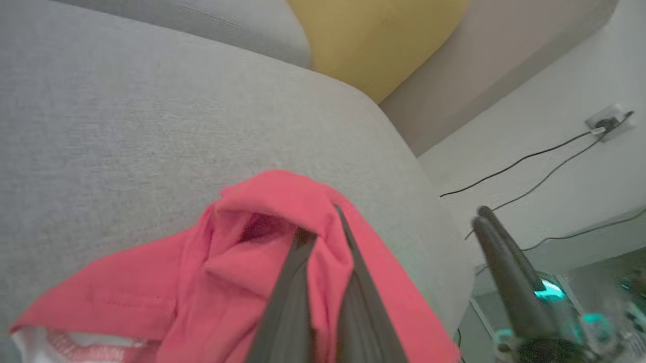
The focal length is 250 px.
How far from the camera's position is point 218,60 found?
31.4cm

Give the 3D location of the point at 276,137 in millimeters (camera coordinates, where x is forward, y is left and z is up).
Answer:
(290, 55, 65)

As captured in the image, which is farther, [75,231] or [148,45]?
[148,45]

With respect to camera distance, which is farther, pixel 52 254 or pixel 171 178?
pixel 171 178

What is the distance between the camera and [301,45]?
1.940 feet

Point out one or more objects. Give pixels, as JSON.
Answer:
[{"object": "garment", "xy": [253, 262]}]

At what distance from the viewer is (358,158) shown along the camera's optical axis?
1.251 feet

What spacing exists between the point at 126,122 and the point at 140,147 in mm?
26

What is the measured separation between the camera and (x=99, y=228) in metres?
0.136

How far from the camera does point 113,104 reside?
0.606ft

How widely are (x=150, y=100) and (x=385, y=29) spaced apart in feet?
1.966

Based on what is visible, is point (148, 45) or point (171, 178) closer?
point (171, 178)

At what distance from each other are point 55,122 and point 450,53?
2.775ft

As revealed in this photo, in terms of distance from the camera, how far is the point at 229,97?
11.08 inches

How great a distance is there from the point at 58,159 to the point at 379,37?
679 millimetres

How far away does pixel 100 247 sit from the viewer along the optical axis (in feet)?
0.433

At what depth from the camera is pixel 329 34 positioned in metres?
0.585

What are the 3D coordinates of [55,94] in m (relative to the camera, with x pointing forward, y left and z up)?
(0.160, 0.186, 0.068)
